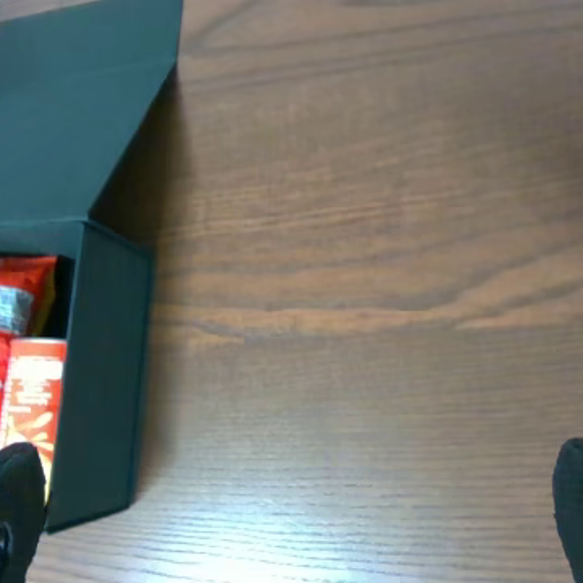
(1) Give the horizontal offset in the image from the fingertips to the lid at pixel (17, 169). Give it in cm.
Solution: Left by 19.8cm
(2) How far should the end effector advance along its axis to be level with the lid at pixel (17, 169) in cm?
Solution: About 30.1cm
